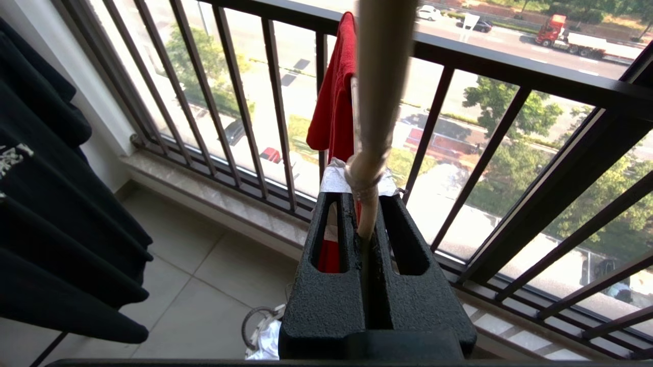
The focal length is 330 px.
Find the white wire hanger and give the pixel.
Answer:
(375, 101)

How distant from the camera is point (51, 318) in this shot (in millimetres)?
608
